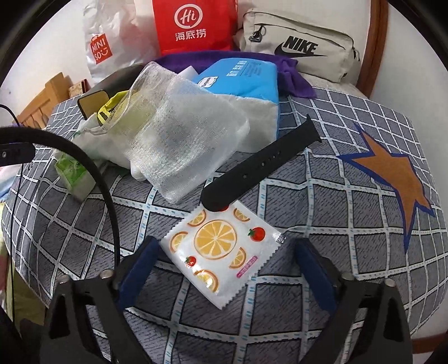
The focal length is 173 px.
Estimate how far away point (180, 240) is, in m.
0.109
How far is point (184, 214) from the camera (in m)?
0.121
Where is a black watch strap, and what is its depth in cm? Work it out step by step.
Location: (261, 165)
Opposite edges: (252, 155), (267, 176)
Size in pixels = sqrt((267 - 252)^2 + (176 - 155)^2) = 26 px
Physical size: about 2.1 cm
Depth = focal length * physical size / size in pixels = 173 * 2.1 / 26 = 14.0 cm
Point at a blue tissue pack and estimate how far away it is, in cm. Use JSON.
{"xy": [241, 79], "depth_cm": 12.9}
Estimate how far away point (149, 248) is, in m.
0.090
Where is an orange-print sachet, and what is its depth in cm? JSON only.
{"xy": [221, 252], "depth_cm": 10.4}
